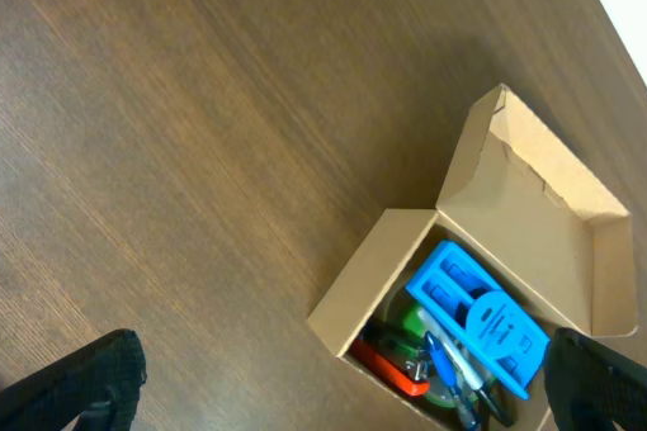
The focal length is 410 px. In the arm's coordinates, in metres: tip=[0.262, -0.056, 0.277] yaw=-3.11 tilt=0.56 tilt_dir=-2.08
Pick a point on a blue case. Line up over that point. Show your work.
Blue case: pixel (454, 289)
Going straight down, the gripper lands at: (249, 245)
Gap right in the picture: about 0.149 m
Gap up in the picture: about -0.029 m
Picture right, in the arm's axes = (cos(yaw), sin(yaw)) = (cos(-3.11), sin(-3.11)) = (-1.000, -0.032)
Picture up, in the arm's axes = (-sin(yaw), cos(yaw)) = (0.032, -1.000)
Move = gap right * picture right + gap up * picture up = 0.149 * (-1.000, -0.032) + (-0.029) * (0.032, -1.000) = (-0.150, 0.024) m
Goal = tip + move = (0.262, -0.056) + (-0.150, 0.024) = (0.112, -0.032) m
Distance to move = sqrt((-0.150)^2 + 0.024^2) = 0.152 m
Already lined up (within 0.02 m)? 0.152 >= 0.02, so no
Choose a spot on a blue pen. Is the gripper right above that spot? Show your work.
Blue pen: pixel (466, 406)
Going straight down, the gripper lands at: (249, 245)
Gap right in the picture: about 0.173 m
Gap up in the picture: about -0.132 m
Picture right, in the arm's axes = (cos(yaw), sin(yaw)) = (cos(-3.11), sin(-3.11)) = (-1.000, -0.032)
Picture up, in the arm's axes = (-sin(yaw), cos(yaw)) = (0.032, -1.000)
Move = gap right * picture right + gap up * picture up = 0.173 * (-1.000, -0.032) + (-0.132) * (0.032, -1.000) = (-0.177, 0.126) m
Goal = tip + move = (0.262, -0.056) + (-0.177, 0.126) = (0.085, 0.070) m
Distance to move = sqrt((-0.177)^2 + 0.126^2) = 0.217 m
Lined up (within 0.02 m)? 0.217 >= 0.02, so no
